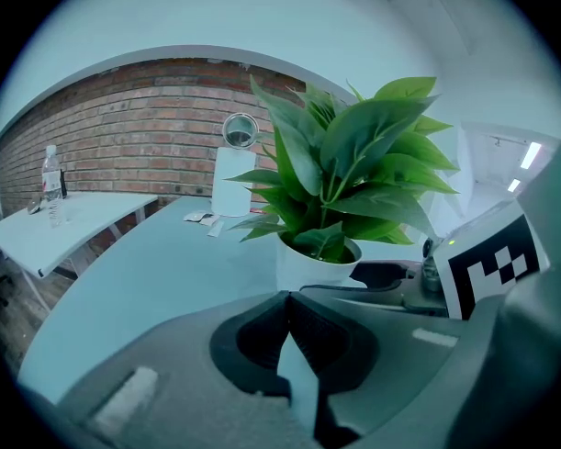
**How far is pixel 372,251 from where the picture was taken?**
approx. 15.1 in

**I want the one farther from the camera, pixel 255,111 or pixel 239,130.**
pixel 255,111

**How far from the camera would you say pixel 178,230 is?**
approx. 11.4 in

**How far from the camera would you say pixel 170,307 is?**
approx. 5.0 in

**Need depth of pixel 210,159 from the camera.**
approx. 22.1 in

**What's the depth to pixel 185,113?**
approx. 17.5 in

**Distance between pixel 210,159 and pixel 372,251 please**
approx. 29.0 in

